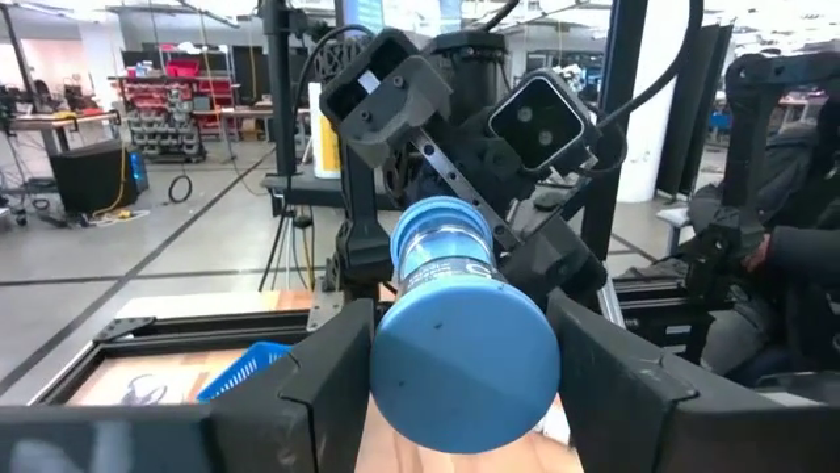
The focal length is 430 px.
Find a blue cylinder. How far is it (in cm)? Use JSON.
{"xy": [465, 355], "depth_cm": 9.2}
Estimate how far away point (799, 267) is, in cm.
105.9
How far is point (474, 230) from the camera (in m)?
0.15
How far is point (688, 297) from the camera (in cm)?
73.9
